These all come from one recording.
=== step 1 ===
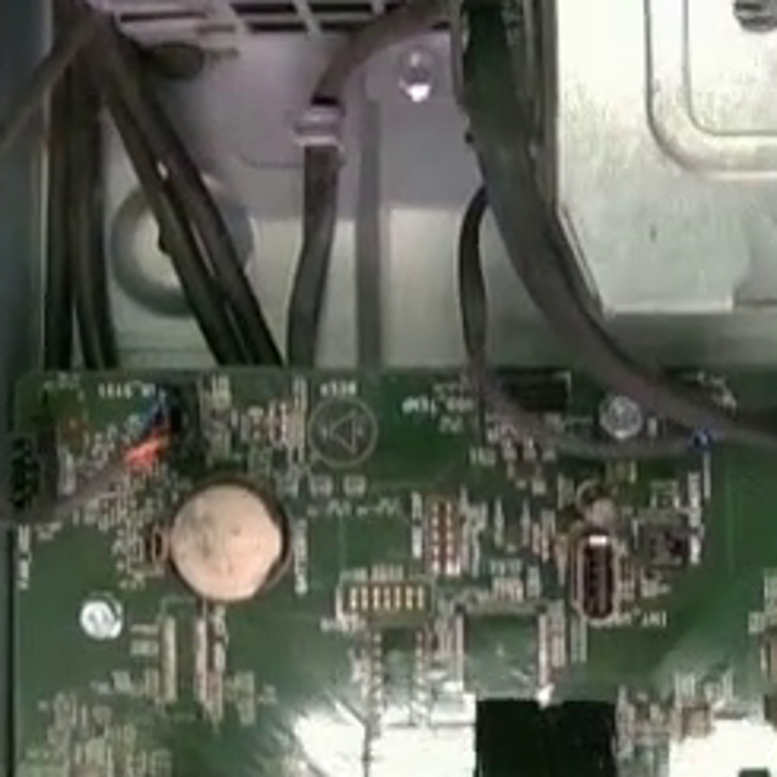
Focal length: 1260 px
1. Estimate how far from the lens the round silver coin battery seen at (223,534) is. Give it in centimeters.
22.1 cm
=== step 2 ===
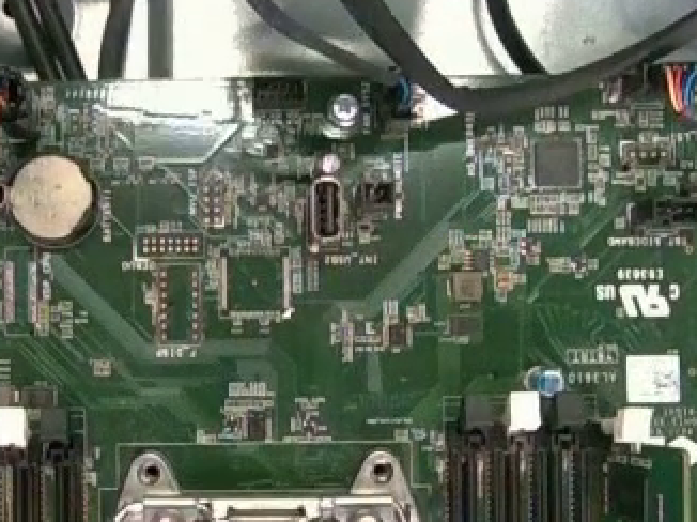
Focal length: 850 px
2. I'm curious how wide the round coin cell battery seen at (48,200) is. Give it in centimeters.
2.3 cm
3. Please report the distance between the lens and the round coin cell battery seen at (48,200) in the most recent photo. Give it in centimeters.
20.1 cm
